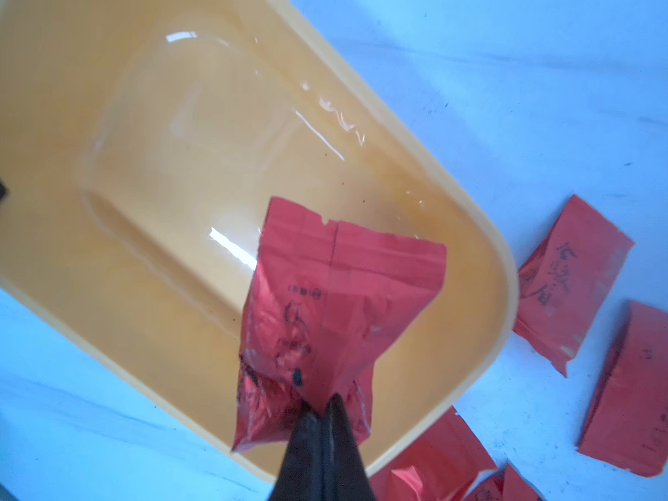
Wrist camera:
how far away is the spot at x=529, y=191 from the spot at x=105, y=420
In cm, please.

roughly 34.4 cm

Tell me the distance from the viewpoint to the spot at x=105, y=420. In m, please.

roughly 0.201 m

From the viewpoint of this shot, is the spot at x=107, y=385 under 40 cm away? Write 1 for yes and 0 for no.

1

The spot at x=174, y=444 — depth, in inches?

roughly 7.9 in

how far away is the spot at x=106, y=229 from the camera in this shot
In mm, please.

roughly 176 mm

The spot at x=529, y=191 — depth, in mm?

roughly 203 mm

